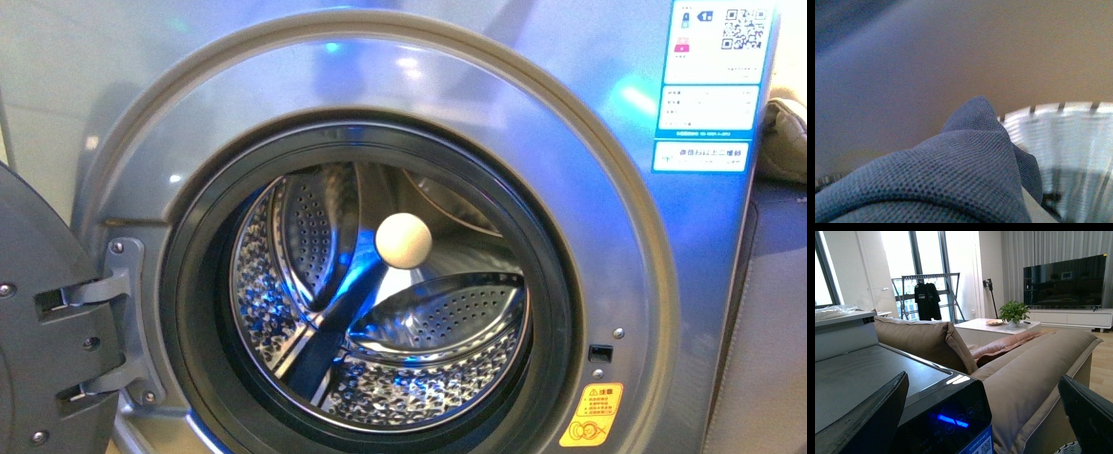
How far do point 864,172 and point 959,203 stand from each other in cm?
3.0

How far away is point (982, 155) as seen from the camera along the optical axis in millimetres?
65

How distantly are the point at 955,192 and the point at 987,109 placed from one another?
0.235 feet

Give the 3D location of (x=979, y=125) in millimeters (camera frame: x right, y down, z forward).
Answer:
(9, 7, 107)

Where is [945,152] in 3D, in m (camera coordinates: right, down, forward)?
(-0.006, 0.013, 0.063)

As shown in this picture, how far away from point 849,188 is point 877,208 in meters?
0.01

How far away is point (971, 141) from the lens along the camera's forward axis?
0.237 feet

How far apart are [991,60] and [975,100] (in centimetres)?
23.6

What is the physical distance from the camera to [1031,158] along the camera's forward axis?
0.443 feet

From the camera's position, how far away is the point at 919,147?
0.218 feet

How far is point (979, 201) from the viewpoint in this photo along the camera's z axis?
0.165 ft

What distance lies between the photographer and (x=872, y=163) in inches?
2.37

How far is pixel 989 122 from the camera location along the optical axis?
110 mm

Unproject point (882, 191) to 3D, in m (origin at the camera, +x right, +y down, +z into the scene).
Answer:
(-0.021, 0.021, 0.051)

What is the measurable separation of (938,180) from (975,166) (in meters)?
0.01

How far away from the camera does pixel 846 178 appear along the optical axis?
0.190 ft

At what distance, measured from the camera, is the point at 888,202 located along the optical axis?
51mm
